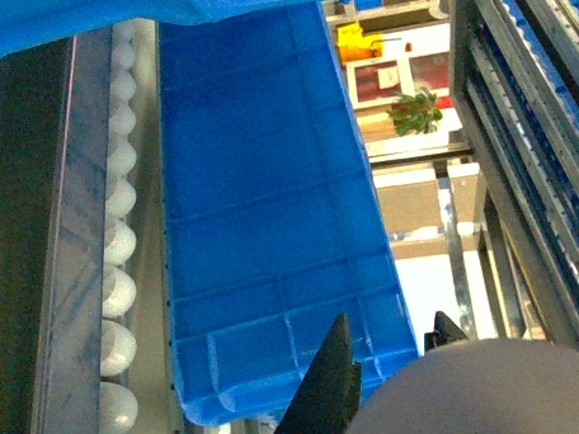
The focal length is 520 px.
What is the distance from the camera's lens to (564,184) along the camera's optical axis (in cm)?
84.2

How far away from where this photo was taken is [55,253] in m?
0.249

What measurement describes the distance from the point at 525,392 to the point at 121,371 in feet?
0.989

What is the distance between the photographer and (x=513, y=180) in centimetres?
94.8

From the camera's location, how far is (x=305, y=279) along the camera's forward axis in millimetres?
315

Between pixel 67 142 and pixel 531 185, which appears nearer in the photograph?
pixel 67 142

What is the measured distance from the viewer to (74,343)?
0.235m

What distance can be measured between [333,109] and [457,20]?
2.385 ft

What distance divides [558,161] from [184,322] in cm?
77.4

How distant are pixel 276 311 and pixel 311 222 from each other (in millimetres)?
62

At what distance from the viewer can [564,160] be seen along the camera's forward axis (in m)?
0.792

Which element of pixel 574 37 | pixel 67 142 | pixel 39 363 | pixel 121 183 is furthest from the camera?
pixel 574 37

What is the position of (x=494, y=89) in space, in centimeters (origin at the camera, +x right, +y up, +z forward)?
(39.2, 24.5, 93.6)

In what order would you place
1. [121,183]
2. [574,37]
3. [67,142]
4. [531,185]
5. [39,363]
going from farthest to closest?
[531,185] → [574,37] → [121,183] → [67,142] → [39,363]

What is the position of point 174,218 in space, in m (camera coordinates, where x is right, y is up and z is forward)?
(-0.077, -0.001, 0.352)

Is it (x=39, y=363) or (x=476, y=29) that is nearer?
(x=39, y=363)

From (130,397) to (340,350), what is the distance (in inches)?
10.43

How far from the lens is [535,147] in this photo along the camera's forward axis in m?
0.884

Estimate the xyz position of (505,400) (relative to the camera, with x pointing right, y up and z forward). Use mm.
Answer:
(29, -25, 66)

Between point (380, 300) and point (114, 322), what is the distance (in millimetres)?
180

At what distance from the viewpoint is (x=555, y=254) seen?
2.932 feet

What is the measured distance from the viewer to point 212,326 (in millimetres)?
313

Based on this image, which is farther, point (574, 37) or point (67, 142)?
point (574, 37)
